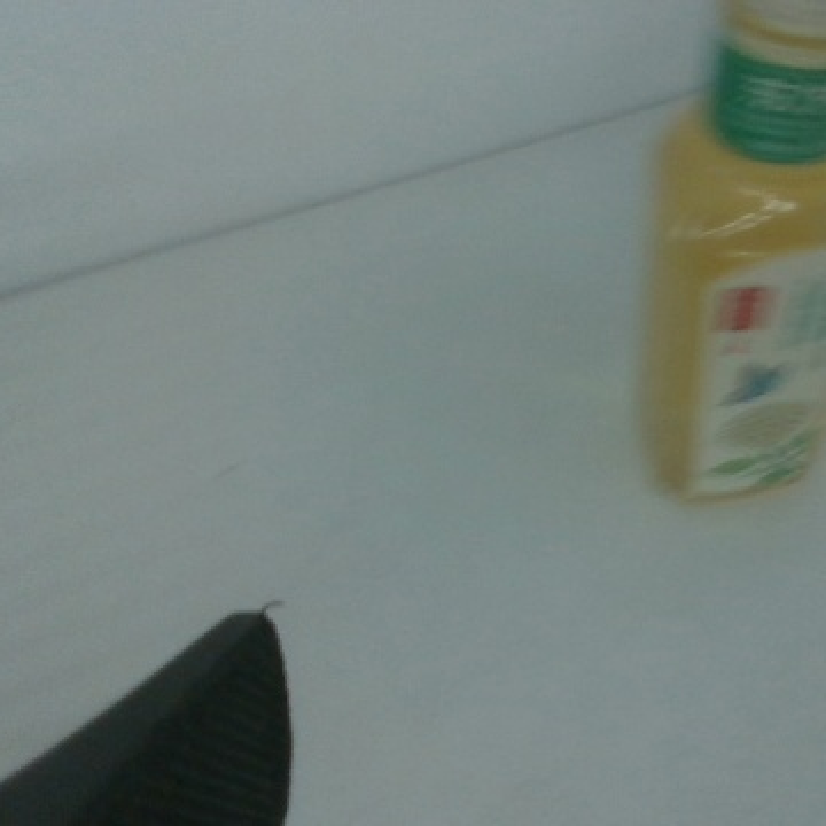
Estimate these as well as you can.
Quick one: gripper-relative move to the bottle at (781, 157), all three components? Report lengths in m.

0.044 m right, 0.042 m up, 0.139 m forward

